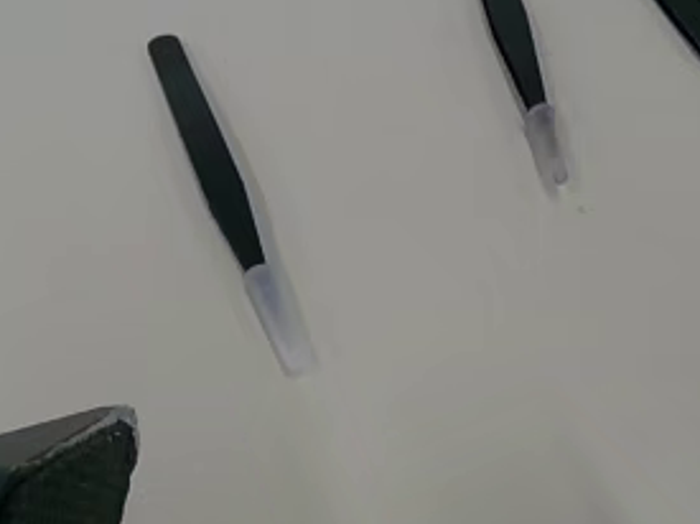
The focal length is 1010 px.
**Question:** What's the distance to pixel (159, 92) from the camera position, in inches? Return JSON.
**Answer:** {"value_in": 9.9}

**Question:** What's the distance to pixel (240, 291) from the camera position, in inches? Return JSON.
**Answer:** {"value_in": 7.8}

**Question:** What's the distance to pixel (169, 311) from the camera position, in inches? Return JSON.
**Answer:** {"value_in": 7.8}

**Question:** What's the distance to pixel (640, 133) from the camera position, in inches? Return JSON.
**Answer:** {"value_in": 8.8}

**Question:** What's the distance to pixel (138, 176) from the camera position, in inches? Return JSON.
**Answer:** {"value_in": 9.0}

